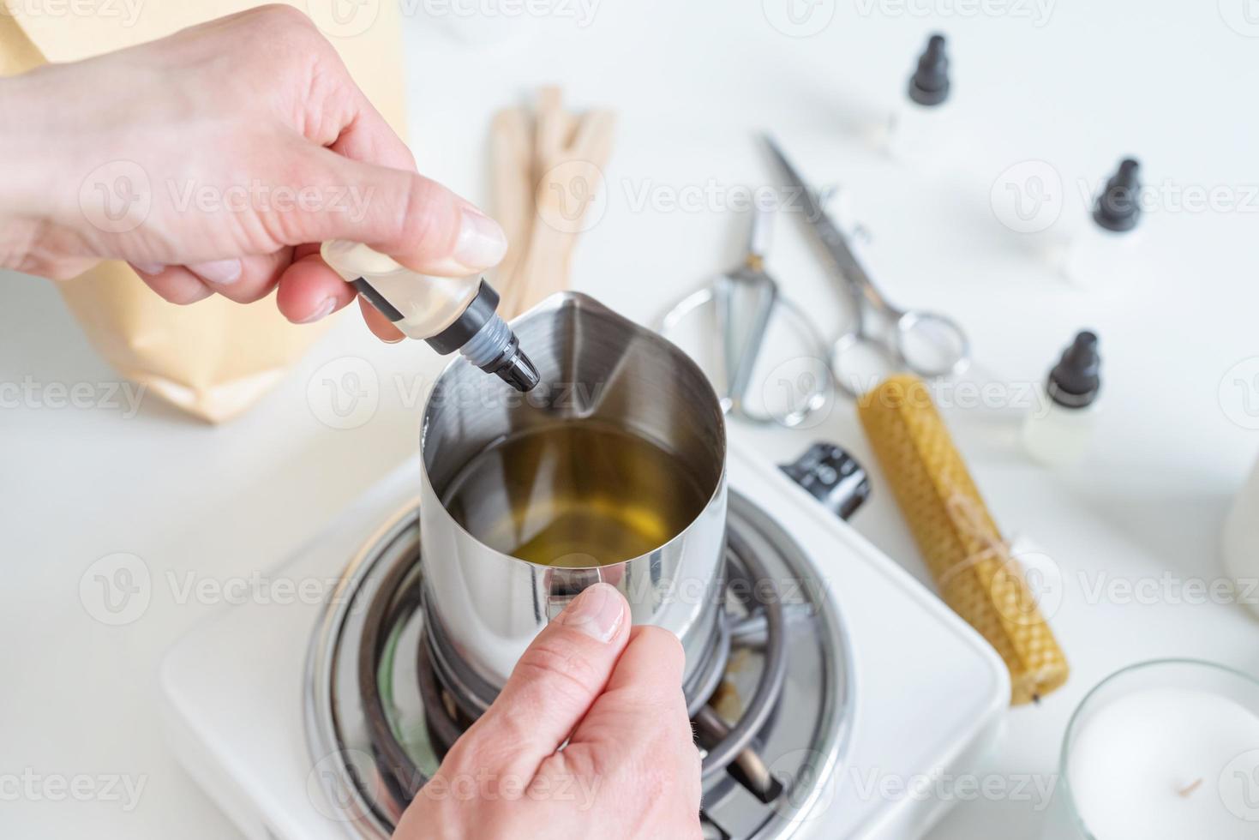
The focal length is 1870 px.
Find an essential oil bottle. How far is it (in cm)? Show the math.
Location: (1066, 405)
Endpoints: (1046, 462), (1092, 333)
Size in the image = √((1092 - 1046)² + (462 - 333)²) = 137 px
Physical size ≈ 5.0 cm
Depth = focal length · physical size / size in the image = 1870 · 5.0 / 137 = 68.2 cm
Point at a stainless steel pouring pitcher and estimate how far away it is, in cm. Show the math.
Location: (525, 591)
Endpoints: (483, 708), (623, 319)
Size in the image = √((623 - 483)² + (708 - 319)²) = 413 px
Physical size ≈ 12.8 cm
Depth = focal length · physical size / size in the image = 1870 · 12.8 / 413 = 58.0 cm
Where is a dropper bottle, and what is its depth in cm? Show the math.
Location: (436, 310)
Endpoints: (325, 244), (536, 370)
Size in the image = √((536 - 325)² + (370 - 244)²) = 246 px
Physical size ≈ 7.4 cm
Depth = focal length · physical size / size in the image = 1870 · 7.4 / 246 = 56.3 cm
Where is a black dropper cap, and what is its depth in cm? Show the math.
Location: (1076, 373)
Endpoints: (1065, 407), (1090, 333)
Size in the image = √((1090 - 1065)² + (407 - 333)²) = 78 px
Physical size ≈ 2.8 cm
Depth = focal length · physical size / size in the image = 1870 · 2.8 / 78 = 67.1 cm
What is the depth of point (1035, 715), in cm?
64.0
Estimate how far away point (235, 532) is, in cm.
67.7
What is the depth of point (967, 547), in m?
0.653
